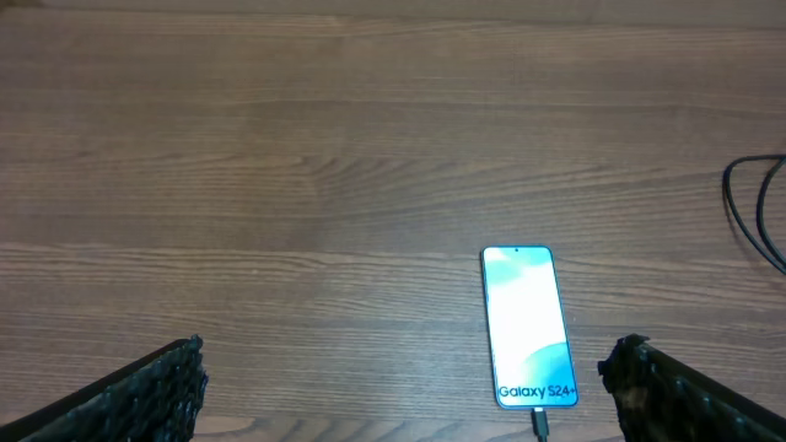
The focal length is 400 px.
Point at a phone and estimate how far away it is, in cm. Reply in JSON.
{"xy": [528, 335], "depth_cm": 38.8}
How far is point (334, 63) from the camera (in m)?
0.55
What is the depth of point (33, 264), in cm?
41.7
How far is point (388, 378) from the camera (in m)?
0.38
